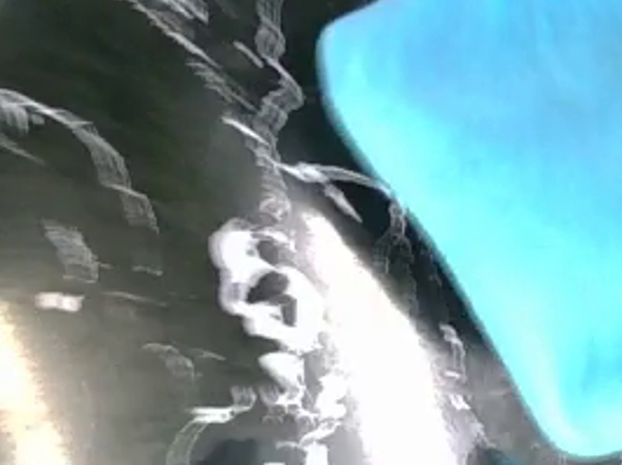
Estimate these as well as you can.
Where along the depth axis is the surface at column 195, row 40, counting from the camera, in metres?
0.281
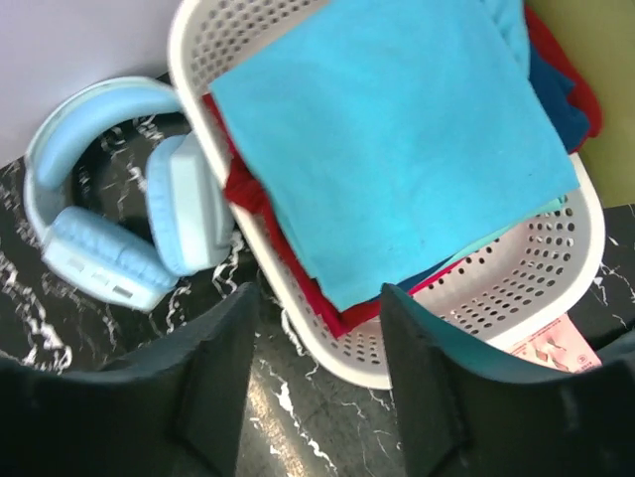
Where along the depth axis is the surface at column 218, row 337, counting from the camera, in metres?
0.095
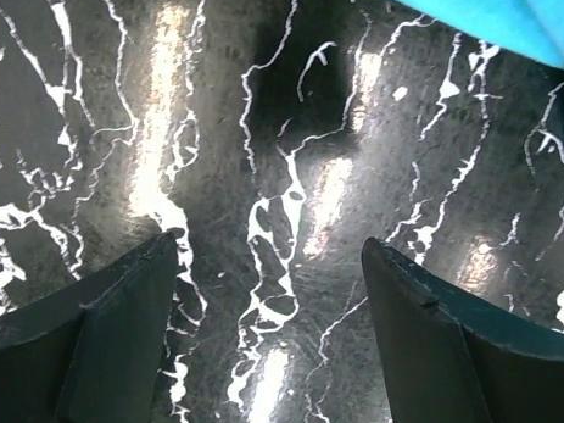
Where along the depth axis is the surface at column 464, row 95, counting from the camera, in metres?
0.204
